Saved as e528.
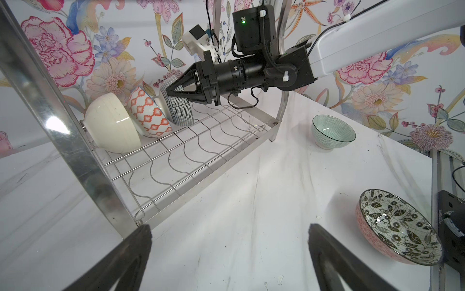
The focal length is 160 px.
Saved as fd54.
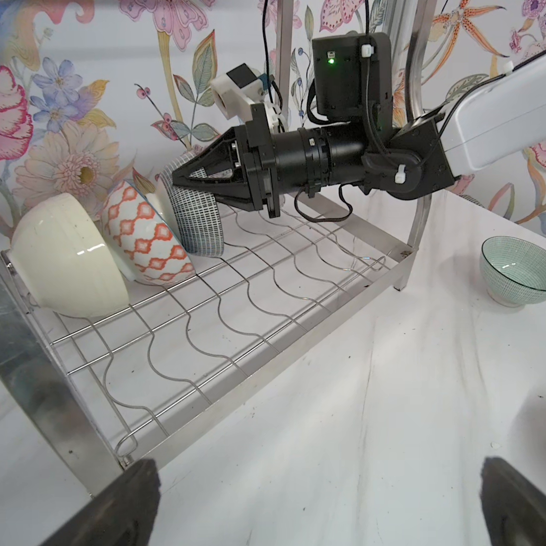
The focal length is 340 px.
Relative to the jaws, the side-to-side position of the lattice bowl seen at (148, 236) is 6.3 in left.
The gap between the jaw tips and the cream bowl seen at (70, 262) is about 11.3 in.
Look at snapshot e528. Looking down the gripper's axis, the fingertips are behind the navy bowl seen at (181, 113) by 11.3 in.
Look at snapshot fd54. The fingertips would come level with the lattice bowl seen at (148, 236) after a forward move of 9.7 in.
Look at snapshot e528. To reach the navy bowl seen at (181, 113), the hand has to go left.
